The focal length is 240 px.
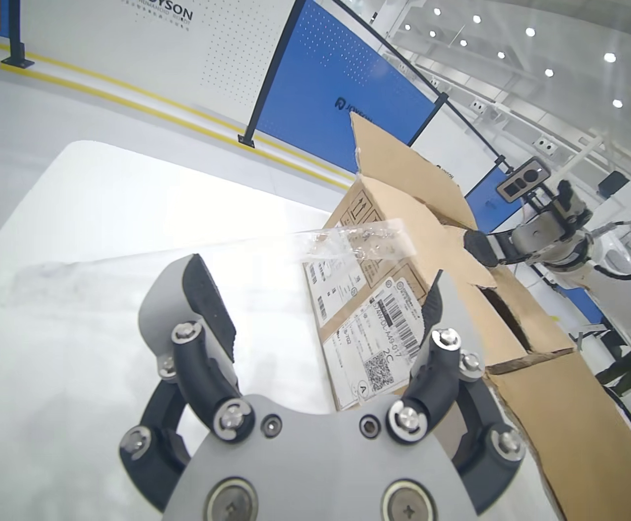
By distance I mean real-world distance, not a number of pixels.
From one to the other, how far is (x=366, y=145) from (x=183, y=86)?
6.567 ft

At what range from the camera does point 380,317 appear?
212mm

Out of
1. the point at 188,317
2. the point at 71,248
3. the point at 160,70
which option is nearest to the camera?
the point at 188,317

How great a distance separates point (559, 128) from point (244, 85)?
5849mm

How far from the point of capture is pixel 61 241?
210 millimetres

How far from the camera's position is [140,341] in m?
0.20

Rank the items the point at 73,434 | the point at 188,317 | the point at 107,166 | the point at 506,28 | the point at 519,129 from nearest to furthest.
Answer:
the point at 188,317 < the point at 73,434 < the point at 107,166 < the point at 506,28 < the point at 519,129

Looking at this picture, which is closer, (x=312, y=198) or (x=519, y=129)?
(x=312, y=198)

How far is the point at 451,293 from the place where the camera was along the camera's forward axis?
0.348ft

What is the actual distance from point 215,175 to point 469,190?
3148 mm

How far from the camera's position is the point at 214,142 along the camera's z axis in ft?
5.62

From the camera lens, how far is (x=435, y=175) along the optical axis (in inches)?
16.41

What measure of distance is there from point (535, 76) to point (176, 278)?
21.967 ft

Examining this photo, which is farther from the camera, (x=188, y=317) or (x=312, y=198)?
(x=312, y=198)

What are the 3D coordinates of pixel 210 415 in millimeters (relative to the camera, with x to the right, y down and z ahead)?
(-29, 41, 61)

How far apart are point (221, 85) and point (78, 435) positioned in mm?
2150

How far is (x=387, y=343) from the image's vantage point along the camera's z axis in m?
0.20

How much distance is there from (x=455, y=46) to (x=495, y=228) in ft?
12.60

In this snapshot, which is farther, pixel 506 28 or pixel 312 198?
pixel 506 28

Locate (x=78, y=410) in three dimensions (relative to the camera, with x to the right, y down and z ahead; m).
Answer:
(-0.169, 0.104, 0.149)

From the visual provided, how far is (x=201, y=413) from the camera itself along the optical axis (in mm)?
61

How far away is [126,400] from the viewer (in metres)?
0.17

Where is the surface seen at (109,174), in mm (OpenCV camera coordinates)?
(-273, -111, 289)
